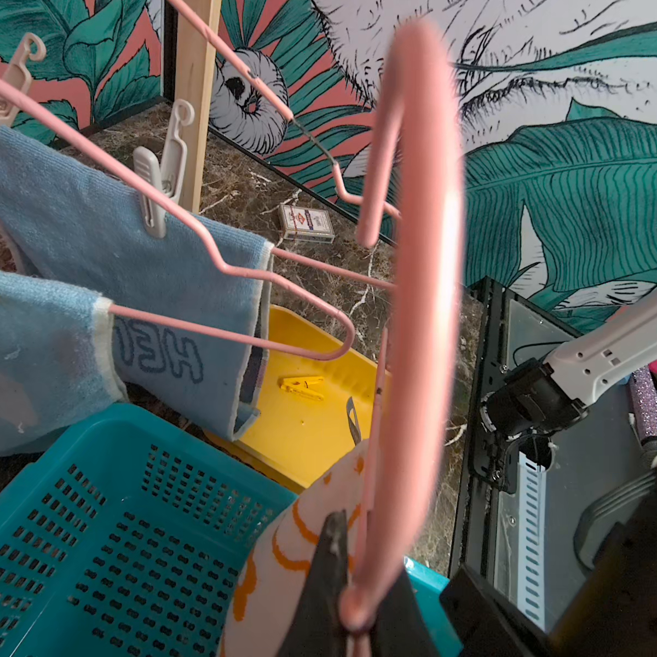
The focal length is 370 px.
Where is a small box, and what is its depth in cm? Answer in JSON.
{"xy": [305, 224], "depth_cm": 61.4}
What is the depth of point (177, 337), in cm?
29.6
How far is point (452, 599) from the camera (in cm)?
10.7
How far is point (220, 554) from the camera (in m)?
0.339
